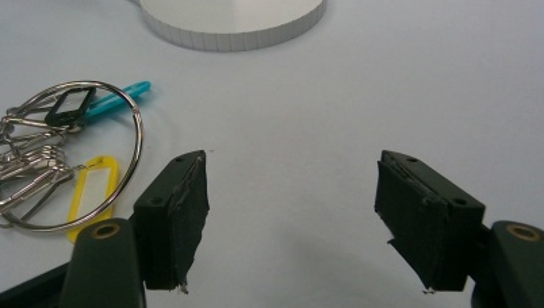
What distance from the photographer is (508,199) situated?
0.155 m

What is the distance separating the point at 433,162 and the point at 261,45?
145 mm

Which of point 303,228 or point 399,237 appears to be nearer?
point 399,237

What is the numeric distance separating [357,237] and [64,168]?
15.6 cm

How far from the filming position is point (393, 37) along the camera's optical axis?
0.237 metres

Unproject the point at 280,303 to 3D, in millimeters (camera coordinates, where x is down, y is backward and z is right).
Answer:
(64, -126, 4)

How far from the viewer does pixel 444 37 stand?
0.780 feet

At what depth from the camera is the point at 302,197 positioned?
15.4cm

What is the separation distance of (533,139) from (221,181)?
187 mm

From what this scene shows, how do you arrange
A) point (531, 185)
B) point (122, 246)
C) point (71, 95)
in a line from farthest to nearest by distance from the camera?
point (71, 95)
point (531, 185)
point (122, 246)

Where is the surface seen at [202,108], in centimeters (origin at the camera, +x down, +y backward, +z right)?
(-2.9, -19.1, -4.5)

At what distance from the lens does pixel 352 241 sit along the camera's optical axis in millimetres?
142

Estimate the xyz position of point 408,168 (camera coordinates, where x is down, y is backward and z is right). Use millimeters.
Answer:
(4, -85, 39)

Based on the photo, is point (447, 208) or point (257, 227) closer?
point (447, 208)

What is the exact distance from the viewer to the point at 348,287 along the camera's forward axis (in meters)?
0.130

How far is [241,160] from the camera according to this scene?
0.168 meters

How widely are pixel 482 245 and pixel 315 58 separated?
0.180m

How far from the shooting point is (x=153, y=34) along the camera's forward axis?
0.239m

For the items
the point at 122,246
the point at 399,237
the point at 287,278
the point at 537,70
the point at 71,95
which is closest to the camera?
the point at 122,246

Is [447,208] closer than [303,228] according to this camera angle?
Yes

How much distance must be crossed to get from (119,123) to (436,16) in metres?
0.268

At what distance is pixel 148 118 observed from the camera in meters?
0.186

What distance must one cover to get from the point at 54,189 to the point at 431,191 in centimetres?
17.3
